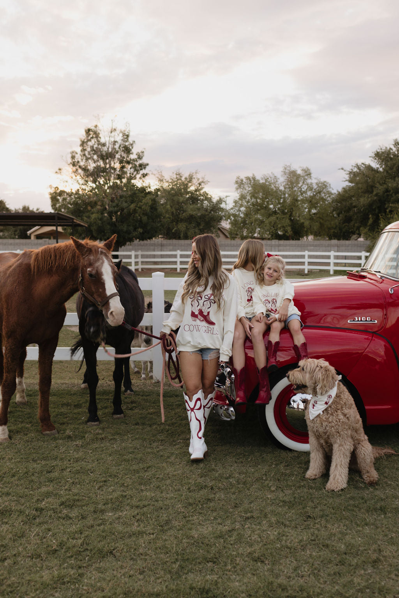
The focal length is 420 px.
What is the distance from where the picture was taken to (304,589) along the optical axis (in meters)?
2.15

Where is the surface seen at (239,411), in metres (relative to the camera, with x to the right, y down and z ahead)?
(0.34, 0.97, 3.59)

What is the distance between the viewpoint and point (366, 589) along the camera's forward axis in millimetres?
2145

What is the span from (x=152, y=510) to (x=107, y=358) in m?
3.40

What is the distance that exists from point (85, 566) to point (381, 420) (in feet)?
8.47

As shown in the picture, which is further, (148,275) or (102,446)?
(148,275)

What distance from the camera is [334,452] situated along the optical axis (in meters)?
3.12

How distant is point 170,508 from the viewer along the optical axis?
291cm

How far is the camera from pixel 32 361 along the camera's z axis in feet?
24.6

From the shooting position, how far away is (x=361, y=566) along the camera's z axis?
2.32 m

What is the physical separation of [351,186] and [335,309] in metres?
34.7

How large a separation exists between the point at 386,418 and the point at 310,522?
51.7 inches

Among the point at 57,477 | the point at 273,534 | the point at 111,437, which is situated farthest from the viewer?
the point at 111,437

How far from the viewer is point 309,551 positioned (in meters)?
2.44

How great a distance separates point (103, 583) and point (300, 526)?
1253 mm

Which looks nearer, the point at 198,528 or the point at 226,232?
the point at 198,528

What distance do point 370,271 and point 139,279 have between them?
3.34 metres

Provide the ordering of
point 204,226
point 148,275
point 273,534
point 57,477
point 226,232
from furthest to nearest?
point 226,232, point 204,226, point 148,275, point 57,477, point 273,534

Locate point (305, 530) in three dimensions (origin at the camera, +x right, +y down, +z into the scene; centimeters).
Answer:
(67, 147, 264)

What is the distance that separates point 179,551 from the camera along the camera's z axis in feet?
8.04

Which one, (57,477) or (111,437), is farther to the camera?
(111,437)

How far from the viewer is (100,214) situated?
92.4ft

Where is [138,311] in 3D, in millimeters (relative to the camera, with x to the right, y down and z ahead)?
(-819, 167, 5594)
